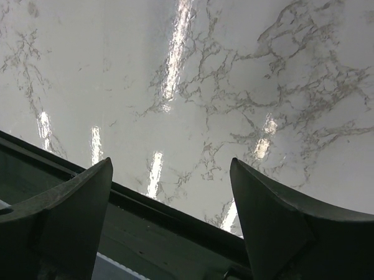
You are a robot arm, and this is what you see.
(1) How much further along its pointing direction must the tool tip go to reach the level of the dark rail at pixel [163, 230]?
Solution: 1.9 centimetres.
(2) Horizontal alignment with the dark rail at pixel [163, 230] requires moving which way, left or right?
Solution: Left.
